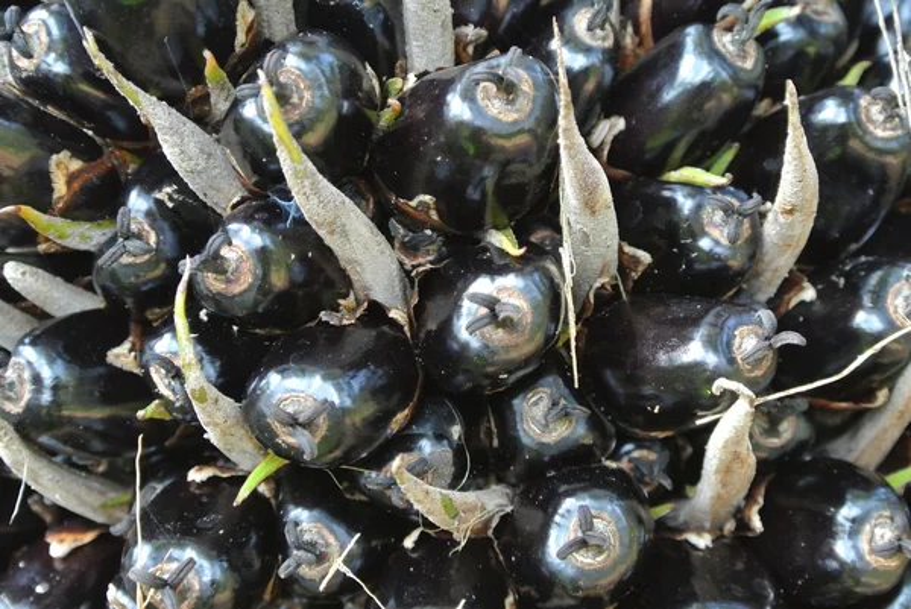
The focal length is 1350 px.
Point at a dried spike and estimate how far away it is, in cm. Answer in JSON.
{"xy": [339, 220], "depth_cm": 24.5}
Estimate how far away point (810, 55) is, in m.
0.29
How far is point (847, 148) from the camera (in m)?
0.28
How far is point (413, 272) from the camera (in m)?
0.26
